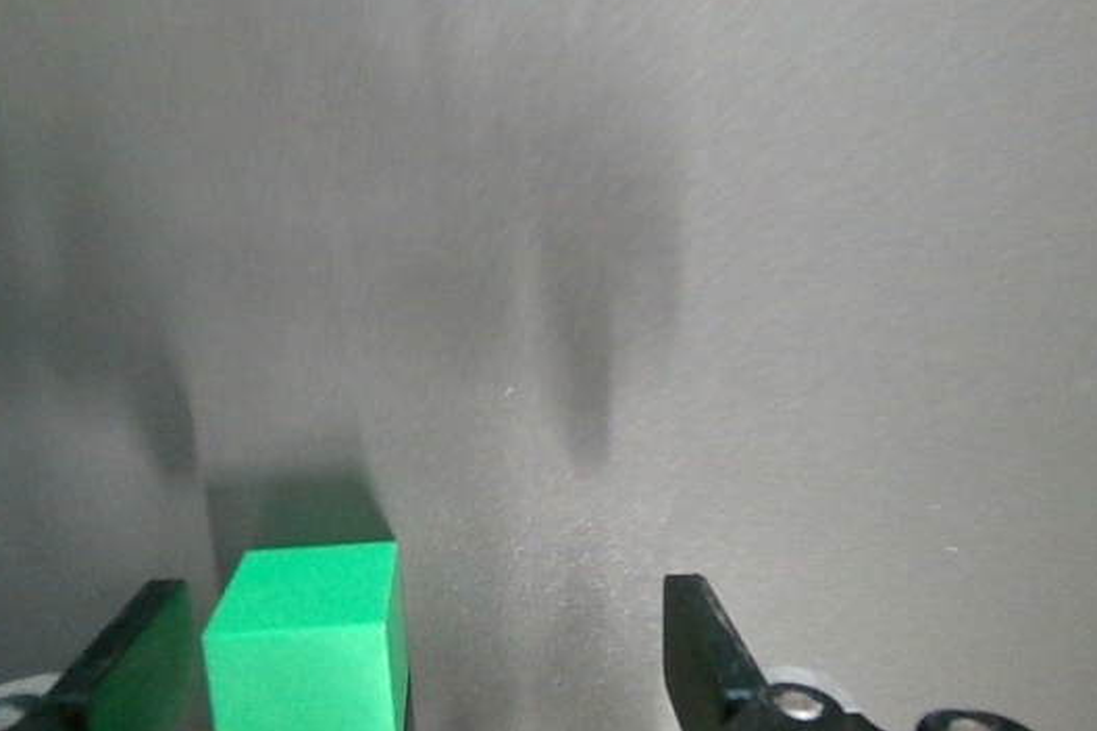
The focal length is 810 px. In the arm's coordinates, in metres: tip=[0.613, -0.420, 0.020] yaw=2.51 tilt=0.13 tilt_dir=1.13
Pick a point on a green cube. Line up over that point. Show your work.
Green cube: at (311, 665)
Going straight down, the gripper lands at: (434, 571)
Error right in the image ≈ -0.021 m
Error up in the image ≈ 0.006 m (as if seen from straight overhead; perspective puts the point's pixel below the landing spot)
Image right, in the arm's axes = (cos(yaw), sin(yaw)) = (cos(2.51), sin(2.51)) = (-0.807, 0.590)
Image up, in the arm's axes = (-sin(yaw), cos(yaw)) = (-0.590, -0.807)
Move = error right · image right + error up · image up = -0.021 · (-0.807, 0.590) + 0.006 · (-0.590, -0.807) = (0.013, -0.017) m
New position = tip + move = (0.613, -0.420) + (0.013, -0.017) = (0.626, -0.437) m
Length of the move = √(0.013² + (-0.017)²) = 0.021 m
Lined up before the move (within 0.02 m)? 0.021 ≥ 0.02, so no
